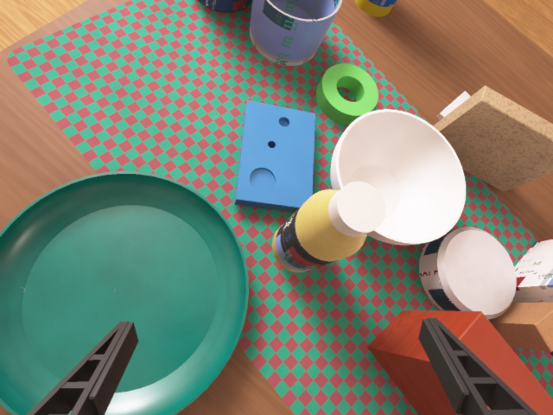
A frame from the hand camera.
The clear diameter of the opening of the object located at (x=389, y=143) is 123 mm.
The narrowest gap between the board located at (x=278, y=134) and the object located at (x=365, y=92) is 19 mm.
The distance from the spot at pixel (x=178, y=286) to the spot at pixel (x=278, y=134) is 166 mm.
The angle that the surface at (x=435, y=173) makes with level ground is 63 degrees.
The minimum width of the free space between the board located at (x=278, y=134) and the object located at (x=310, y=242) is 8 mm.
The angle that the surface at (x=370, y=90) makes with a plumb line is 90 degrees.
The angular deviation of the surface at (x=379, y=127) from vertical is 23 degrees.
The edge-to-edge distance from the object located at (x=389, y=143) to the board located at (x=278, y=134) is 17 mm.
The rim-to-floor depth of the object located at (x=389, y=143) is 51 mm.
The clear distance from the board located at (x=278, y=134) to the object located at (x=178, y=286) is 22 mm.
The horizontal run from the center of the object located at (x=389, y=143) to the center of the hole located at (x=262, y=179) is 120 mm.
